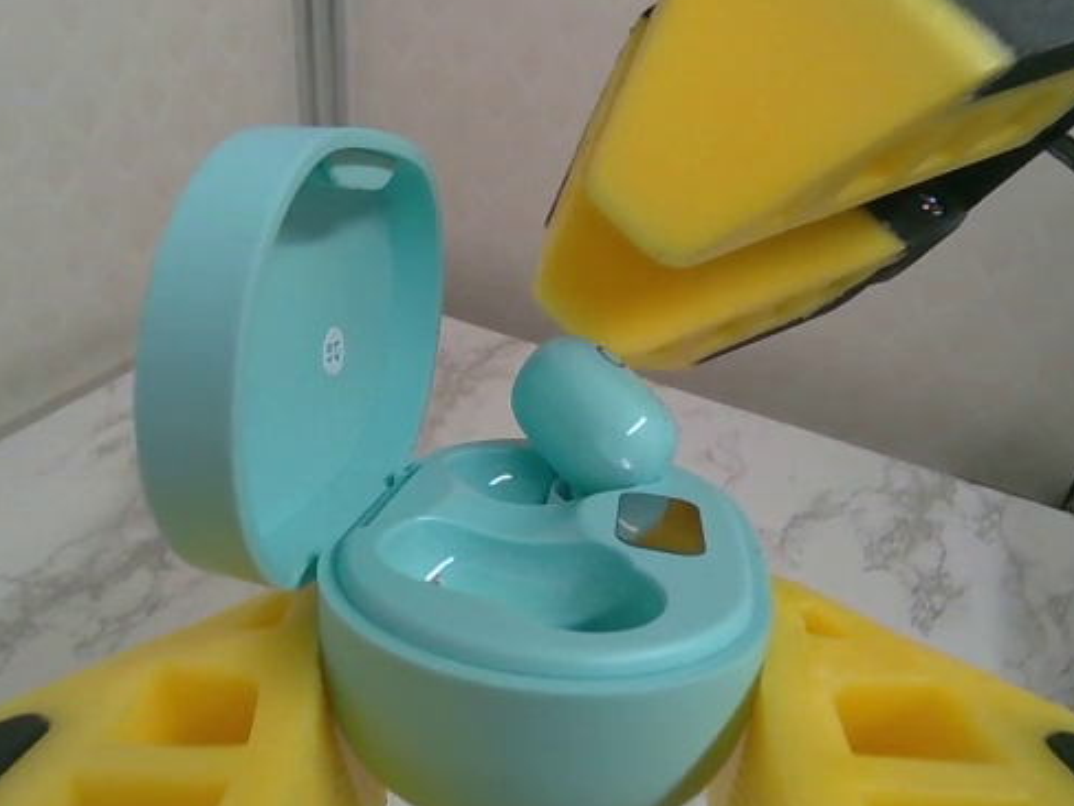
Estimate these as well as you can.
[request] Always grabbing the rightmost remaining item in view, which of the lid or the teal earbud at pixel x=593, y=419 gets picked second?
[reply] the lid
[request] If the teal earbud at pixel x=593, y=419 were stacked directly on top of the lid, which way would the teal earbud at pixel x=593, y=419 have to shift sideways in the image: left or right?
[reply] left
